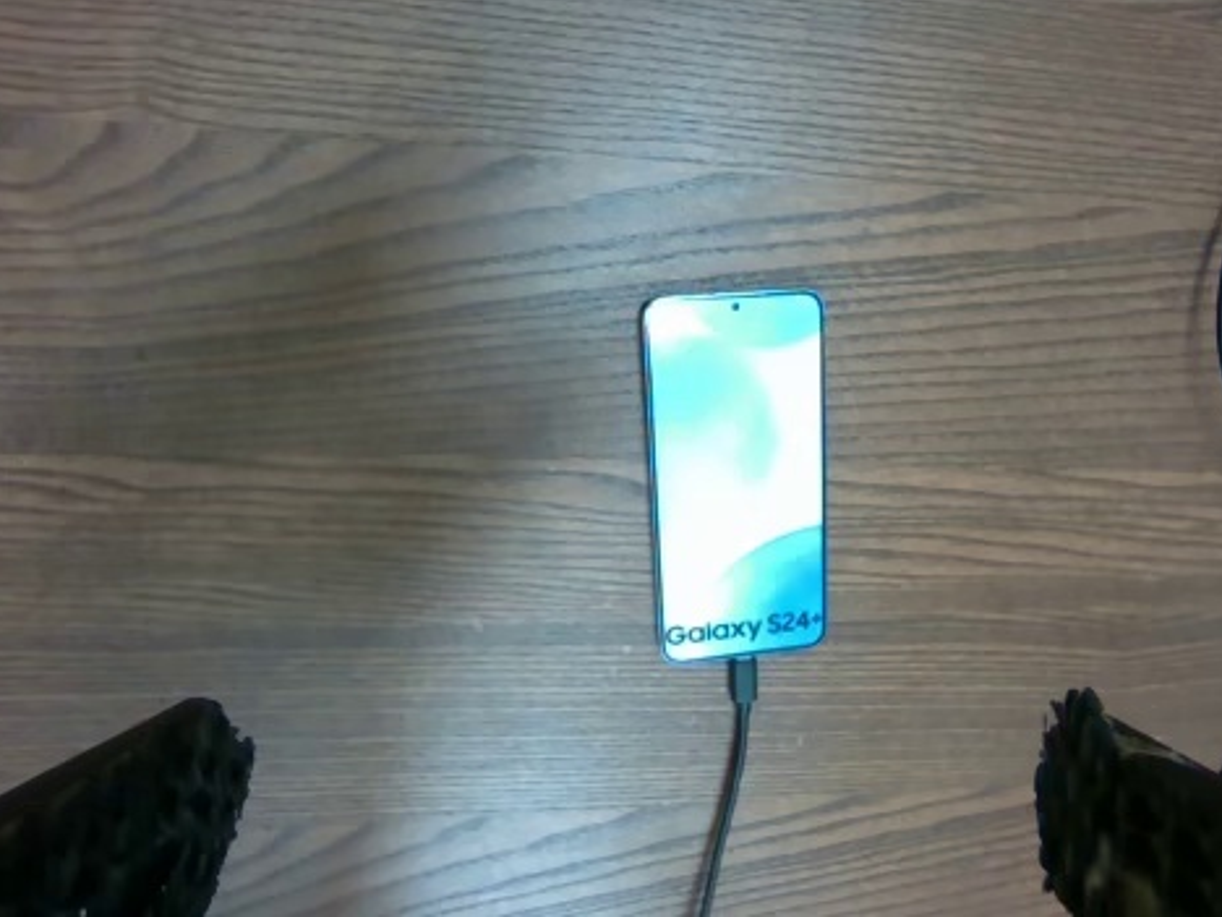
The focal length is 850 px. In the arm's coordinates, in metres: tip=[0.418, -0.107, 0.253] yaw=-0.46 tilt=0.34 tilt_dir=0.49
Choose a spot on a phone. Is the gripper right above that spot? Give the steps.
Phone: at (735, 343)
Going straight down, the gripper lands at: (524, 416)
Gap right in the image: about 0.085 m
Gap up in the image: about 0.030 m
Image right, in the arm's axes = (cos(yaw), sin(yaw)) = (cos(-0.46), sin(-0.46)) = (0.896, -0.444)
Image up, in the arm's axes = (-sin(yaw), cos(yaw)) = (0.444, 0.896)
Move = gap right * image right + gap up * image up = 0.085 * (0.896, -0.444) + 0.030 * (0.444, 0.896) = (0.089, -0.011) m
Goal = tip + move = (0.418, -0.107) + (0.089, -0.011) = (0.507, -0.118) m
Length of the move = sqrt(0.089^2 + (-0.011)^2) = 0.090 m
Lined up (within 0.02 m)? 0.090 >= 0.02, so no
